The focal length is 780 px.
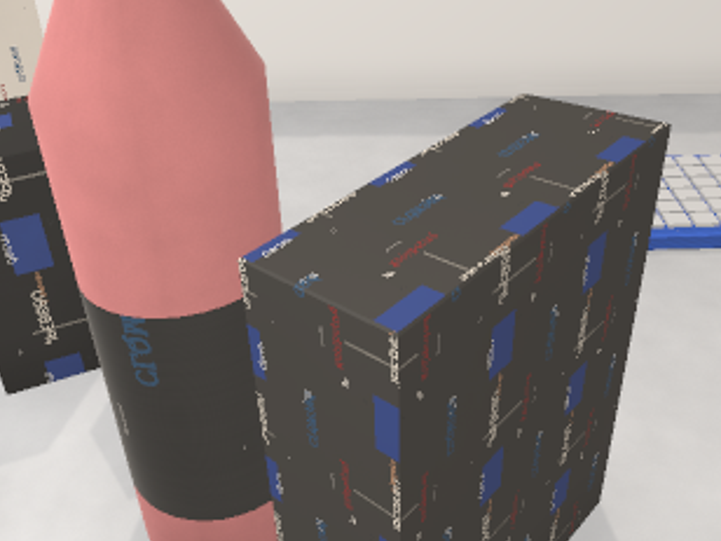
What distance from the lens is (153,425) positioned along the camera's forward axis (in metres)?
0.321

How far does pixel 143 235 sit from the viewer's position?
268mm

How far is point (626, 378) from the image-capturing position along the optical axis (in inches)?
19.17

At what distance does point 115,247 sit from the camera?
0.272 m

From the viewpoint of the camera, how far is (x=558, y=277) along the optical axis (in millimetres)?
266

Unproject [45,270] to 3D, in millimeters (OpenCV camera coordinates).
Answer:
(-190, 0, 453)

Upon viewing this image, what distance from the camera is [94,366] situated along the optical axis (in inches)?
19.75

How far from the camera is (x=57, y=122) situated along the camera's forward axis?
251 mm

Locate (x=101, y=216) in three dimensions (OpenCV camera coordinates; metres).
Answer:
(-0.091, -0.019, 0.266)

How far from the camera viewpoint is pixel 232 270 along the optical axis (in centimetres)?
28.9
